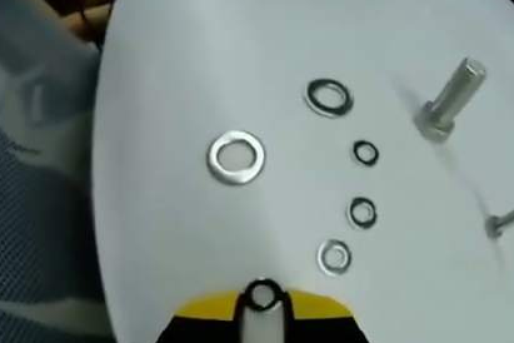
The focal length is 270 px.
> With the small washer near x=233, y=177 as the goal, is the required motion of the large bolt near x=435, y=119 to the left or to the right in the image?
left
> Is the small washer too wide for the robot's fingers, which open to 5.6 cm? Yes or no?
No.
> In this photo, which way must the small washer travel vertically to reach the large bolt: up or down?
up
